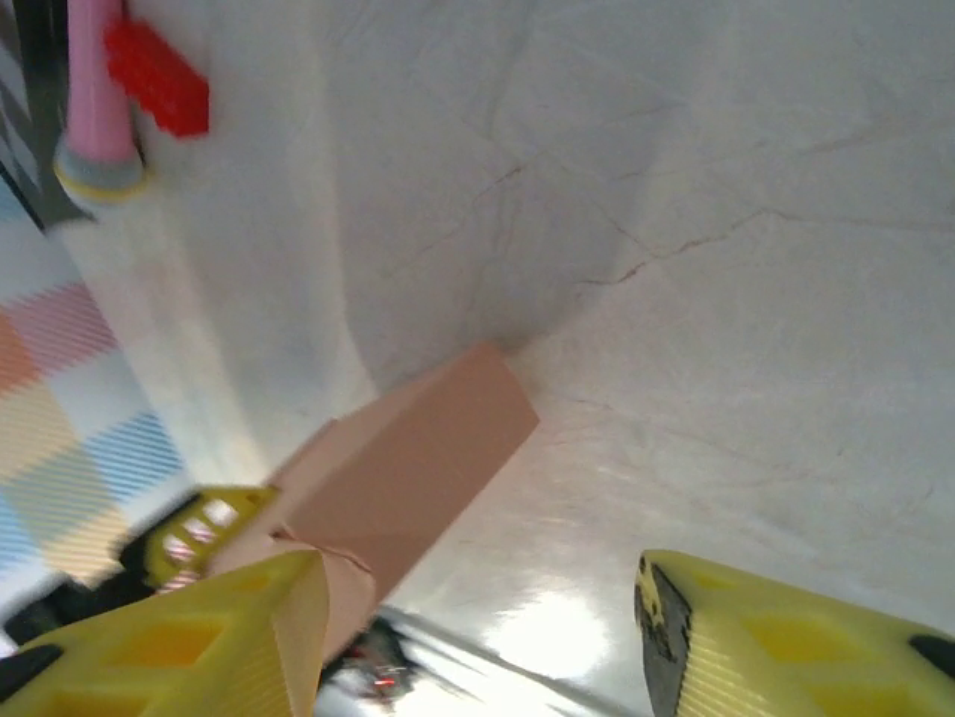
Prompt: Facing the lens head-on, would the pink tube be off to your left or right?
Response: right

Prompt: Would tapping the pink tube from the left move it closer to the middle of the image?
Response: yes

